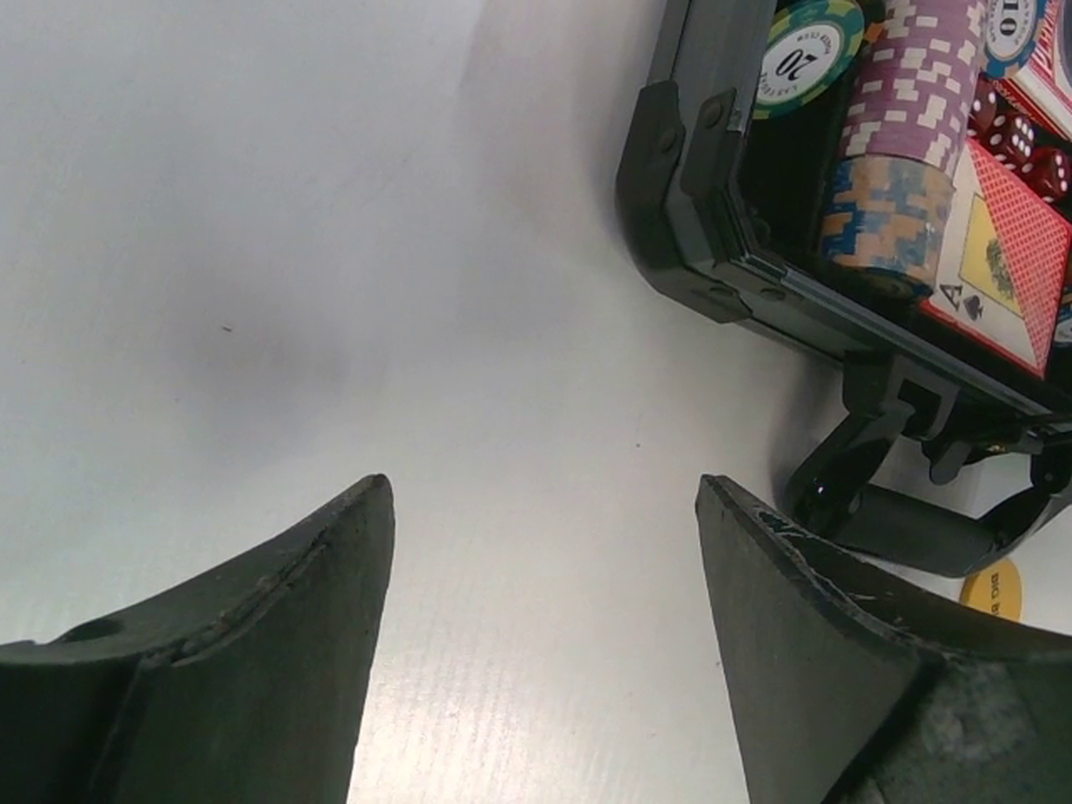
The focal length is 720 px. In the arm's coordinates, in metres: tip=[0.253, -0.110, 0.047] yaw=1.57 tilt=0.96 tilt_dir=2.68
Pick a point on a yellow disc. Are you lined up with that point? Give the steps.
Yellow disc: at (995, 587)
Going straight down, the gripper lands at: (461, 466)
Error right in the image ≈ 0.259 m
Error up in the image ≈ -0.076 m
Image right, in the arm's axes = (cos(yaw), sin(yaw)) = (cos(1.57), sin(1.57)) = (0.001, 1.000)
Image up, in the arm's axes = (-sin(yaw), cos(yaw)) = (-1.000, 0.001)
Move = error right × image right + error up × image up = 0.259 × (0.001, 1.000) + (-0.076) × (-1.000, 0.001) = (0.076, 0.259) m
Goal = tip + move = (0.253, -0.110) + (0.076, 0.259) = (0.329, 0.149) m
Length of the move = √(0.076² + 0.259²) = 0.270 m
Lined up (within 0.02 m)? 0.270 ≥ 0.02, so no
